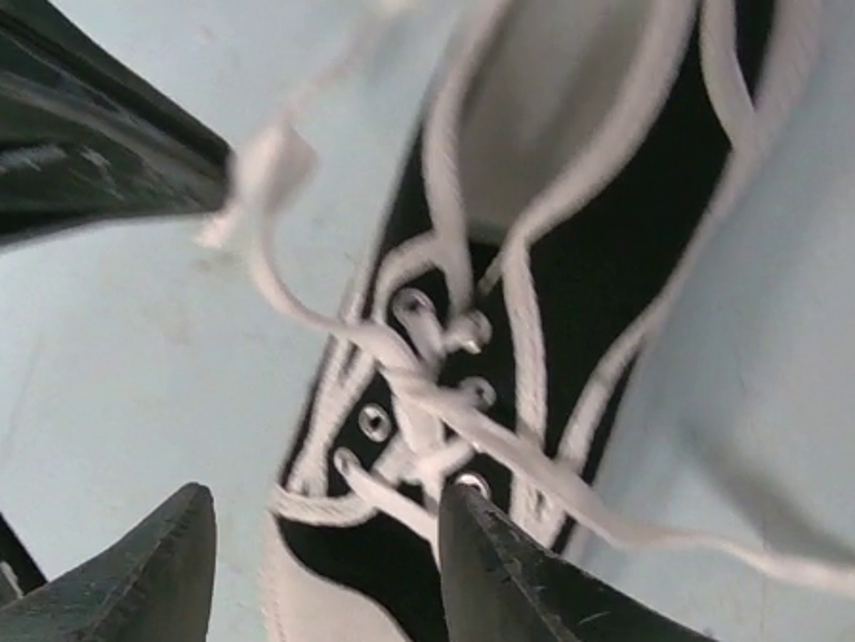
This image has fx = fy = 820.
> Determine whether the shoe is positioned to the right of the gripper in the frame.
Yes
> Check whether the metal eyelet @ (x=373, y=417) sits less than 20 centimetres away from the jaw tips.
Yes
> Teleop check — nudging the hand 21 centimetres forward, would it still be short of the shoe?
No
